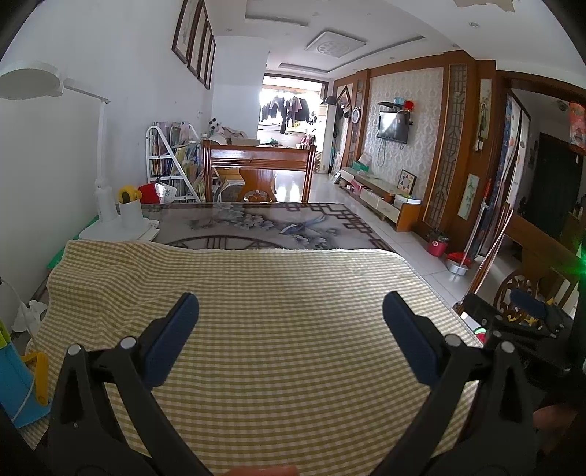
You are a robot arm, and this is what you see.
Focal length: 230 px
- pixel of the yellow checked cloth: x=286, y=293
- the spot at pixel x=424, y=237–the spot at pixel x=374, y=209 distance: 0.90 metres
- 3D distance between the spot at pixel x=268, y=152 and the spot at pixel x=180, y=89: 1.29 metres
